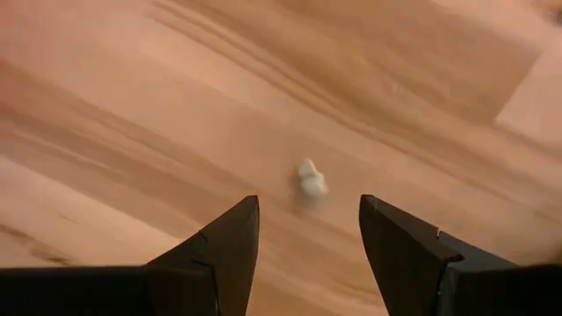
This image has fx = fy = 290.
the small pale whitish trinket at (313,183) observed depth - 14.5 centimeters
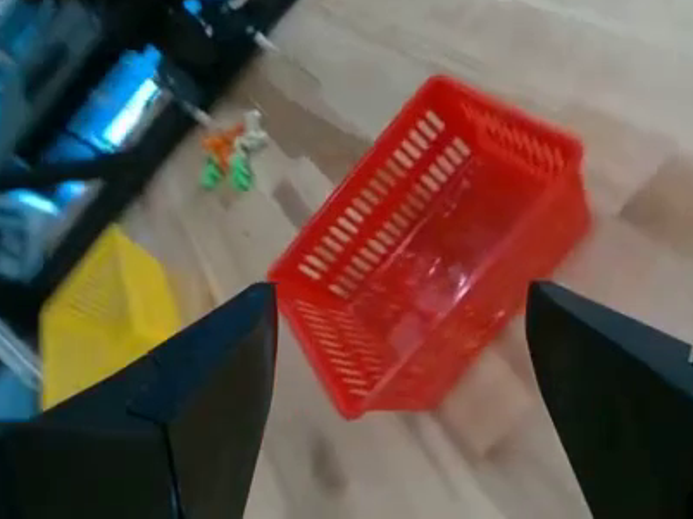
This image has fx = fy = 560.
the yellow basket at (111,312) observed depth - 52.4 centimeters
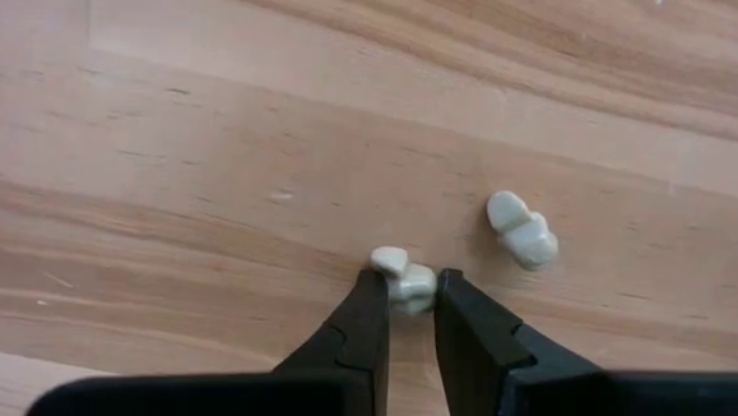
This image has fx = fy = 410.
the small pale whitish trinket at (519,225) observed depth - 9.7 centimeters
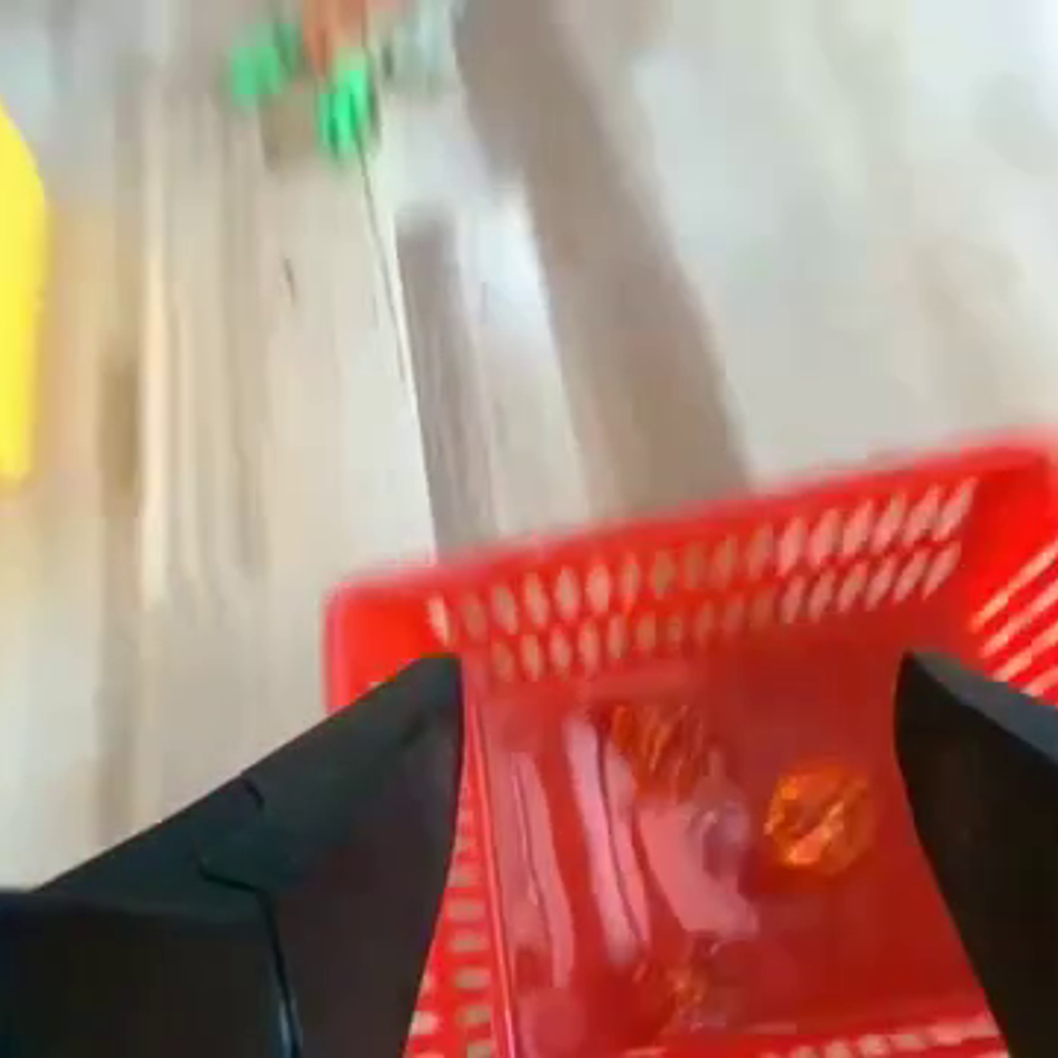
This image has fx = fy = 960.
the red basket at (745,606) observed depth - 22.5 centimeters
